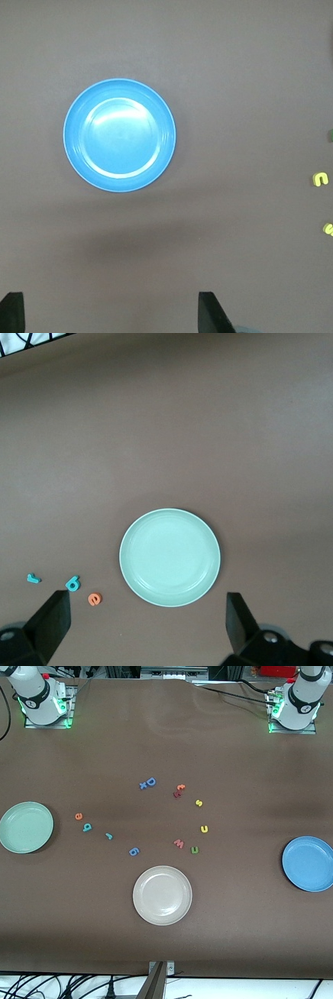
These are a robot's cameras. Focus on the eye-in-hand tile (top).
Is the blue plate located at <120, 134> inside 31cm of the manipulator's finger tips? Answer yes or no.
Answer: no
